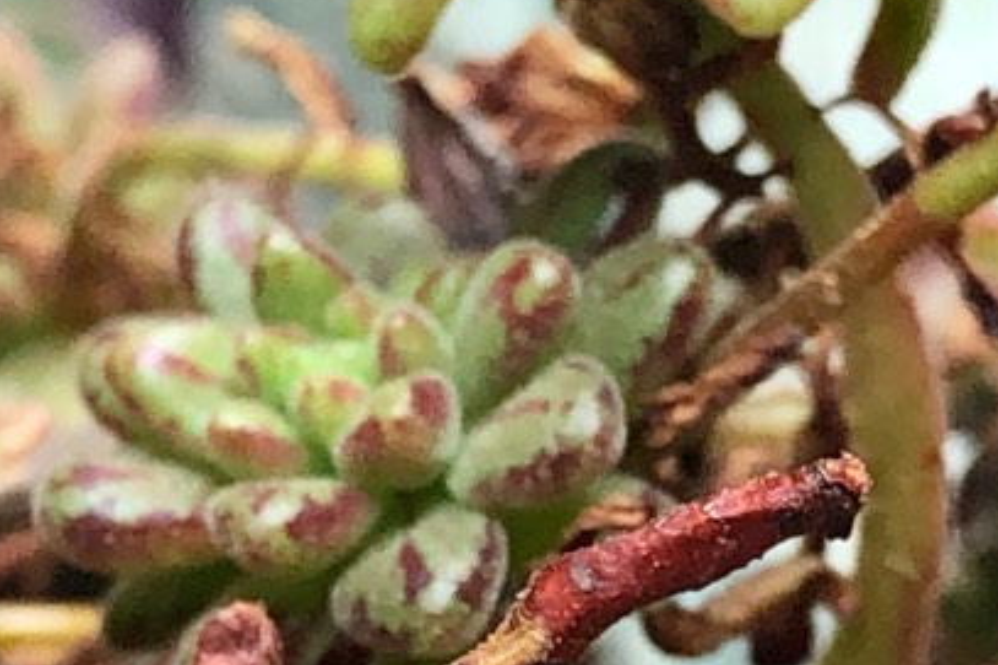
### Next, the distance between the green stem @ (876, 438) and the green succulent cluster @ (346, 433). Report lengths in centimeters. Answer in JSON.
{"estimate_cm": 2.4}

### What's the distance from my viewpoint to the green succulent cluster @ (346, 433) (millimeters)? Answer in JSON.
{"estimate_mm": 130}

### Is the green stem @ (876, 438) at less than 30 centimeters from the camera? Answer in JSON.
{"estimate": true}

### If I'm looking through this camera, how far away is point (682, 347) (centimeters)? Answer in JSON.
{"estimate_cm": 13.3}

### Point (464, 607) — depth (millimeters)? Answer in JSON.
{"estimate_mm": 125}

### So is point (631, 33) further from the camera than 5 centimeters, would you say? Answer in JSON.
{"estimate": true}

